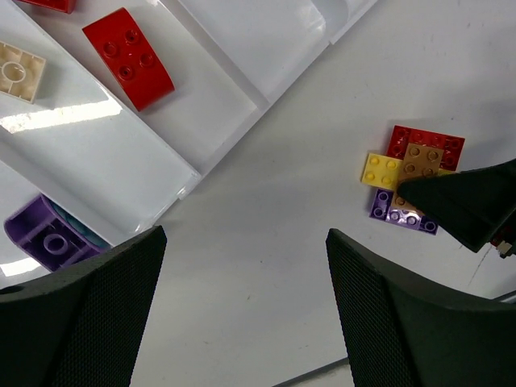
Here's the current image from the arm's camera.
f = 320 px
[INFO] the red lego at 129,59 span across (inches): 1.2
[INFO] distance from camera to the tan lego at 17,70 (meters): 0.205
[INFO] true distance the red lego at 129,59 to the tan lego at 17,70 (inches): 2.9
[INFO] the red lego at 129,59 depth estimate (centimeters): 20.9
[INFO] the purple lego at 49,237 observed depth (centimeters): 21.5
